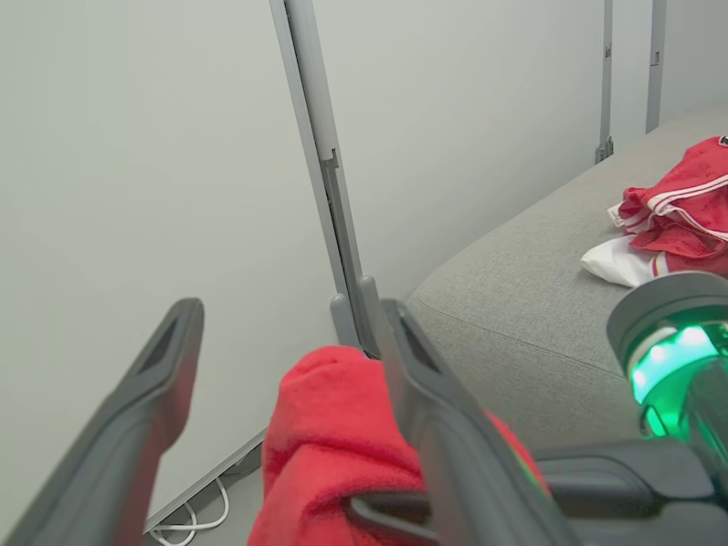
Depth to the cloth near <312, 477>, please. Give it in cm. 10.8 cm
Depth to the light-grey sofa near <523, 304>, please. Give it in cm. 52.5 cm
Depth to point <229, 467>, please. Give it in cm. 75.0 cm
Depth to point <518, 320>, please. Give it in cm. 51.3 cm
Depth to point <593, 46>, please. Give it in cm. 131.8 cm
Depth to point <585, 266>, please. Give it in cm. 51.6 cm
